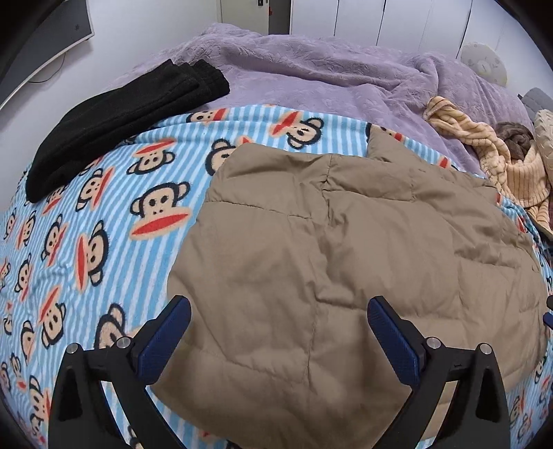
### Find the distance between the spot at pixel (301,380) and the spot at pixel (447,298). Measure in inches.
4.7

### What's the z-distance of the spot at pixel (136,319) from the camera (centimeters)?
15.9

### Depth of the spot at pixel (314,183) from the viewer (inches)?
7.4

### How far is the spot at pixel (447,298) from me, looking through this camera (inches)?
4.6

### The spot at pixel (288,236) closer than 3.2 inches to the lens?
no

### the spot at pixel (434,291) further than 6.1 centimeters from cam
yes

